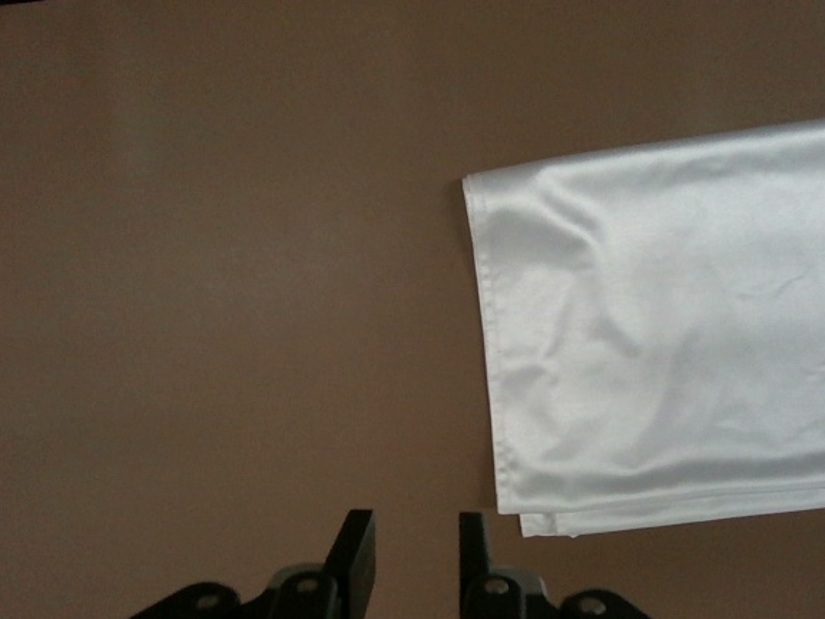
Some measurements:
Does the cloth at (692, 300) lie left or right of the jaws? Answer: right
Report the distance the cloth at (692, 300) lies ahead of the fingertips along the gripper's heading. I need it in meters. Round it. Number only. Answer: 0.35
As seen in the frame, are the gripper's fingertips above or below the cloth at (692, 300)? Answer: below
